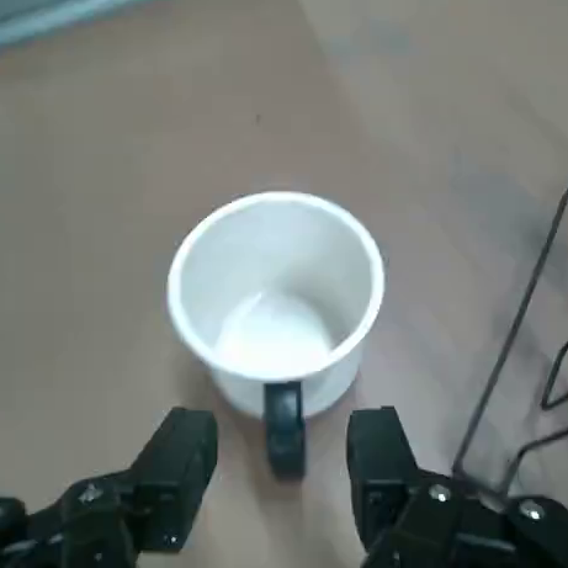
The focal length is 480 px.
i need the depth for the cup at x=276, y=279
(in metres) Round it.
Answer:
0.28 metres.
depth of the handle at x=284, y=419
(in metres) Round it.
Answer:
0.19 metres.
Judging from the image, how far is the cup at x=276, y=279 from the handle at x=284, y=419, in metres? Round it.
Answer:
0.11 metres.
